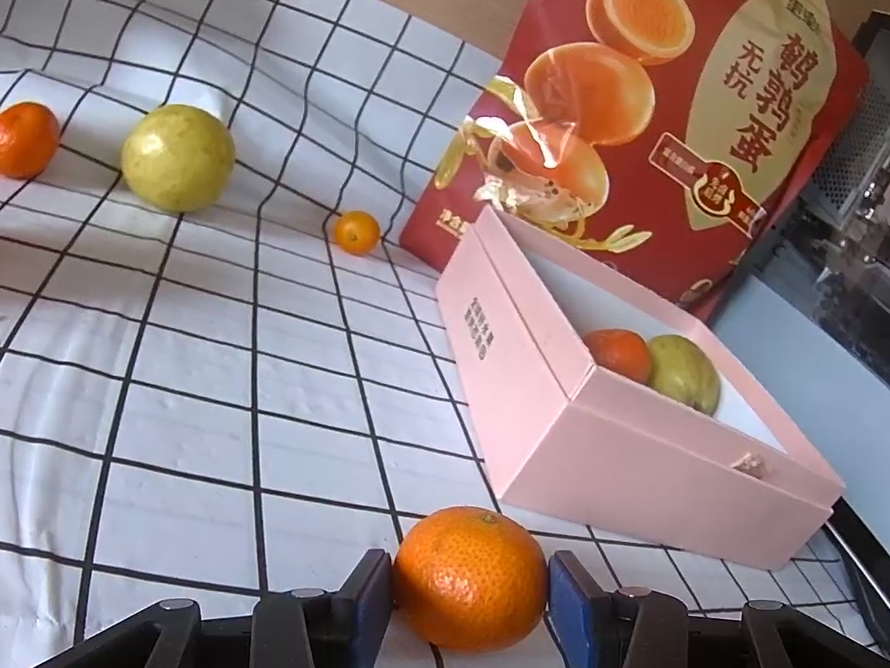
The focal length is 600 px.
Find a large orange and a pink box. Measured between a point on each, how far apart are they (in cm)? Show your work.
Large orange: pixel (470, 574), depth ≈ 13.3 cm
Pink box: pixel (576, 440), depth ≈ 22.4 cm
Difference across the image ≈ 4.9 cm
Depth difference = 22.4 − 13.3 = 9.1 cm
Distance = √(difference across the image² + depth difference²) = √(4.9² + 9.1²) = 10.3 cm
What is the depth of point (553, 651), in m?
0.185
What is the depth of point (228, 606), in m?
0.140
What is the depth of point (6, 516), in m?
0.119
